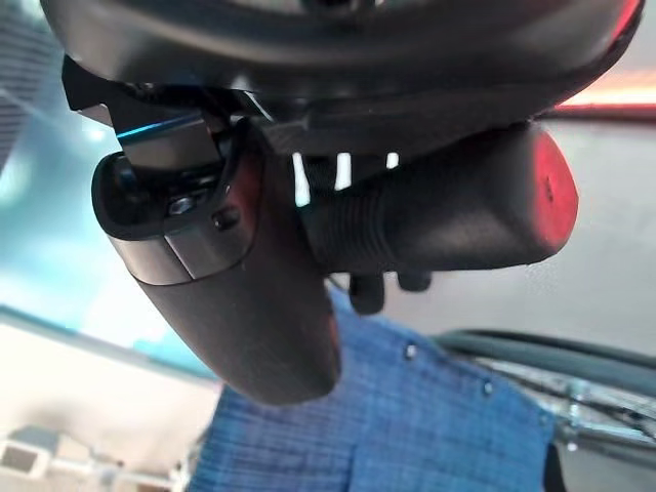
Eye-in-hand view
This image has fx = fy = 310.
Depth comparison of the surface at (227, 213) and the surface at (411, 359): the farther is the surface at (411, 359).
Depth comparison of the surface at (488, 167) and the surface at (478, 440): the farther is the surface at (478, 440).
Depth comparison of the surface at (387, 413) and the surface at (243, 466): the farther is the surface at (387, 413).
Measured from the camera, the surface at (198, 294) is 2.5 in away.
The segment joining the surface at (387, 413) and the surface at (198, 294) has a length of 7.4 in.
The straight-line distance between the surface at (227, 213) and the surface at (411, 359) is 8.2 in.
